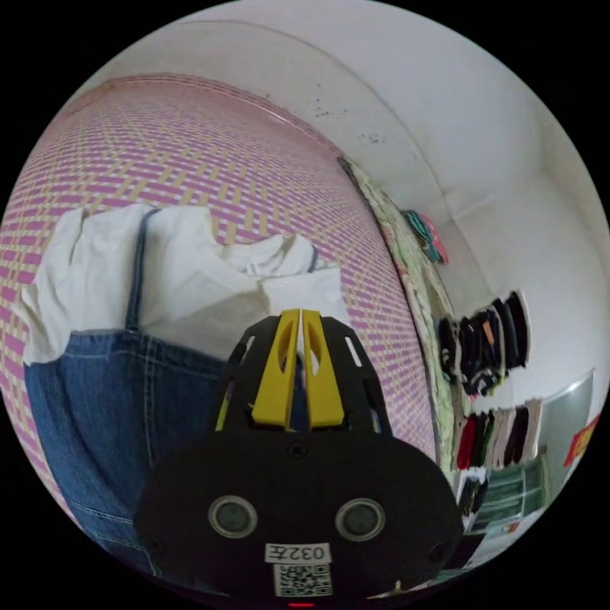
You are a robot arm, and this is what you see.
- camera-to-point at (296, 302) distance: 13 inches
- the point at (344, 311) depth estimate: 17 inches
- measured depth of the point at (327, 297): 15 inches
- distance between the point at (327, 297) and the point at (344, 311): 3 inches
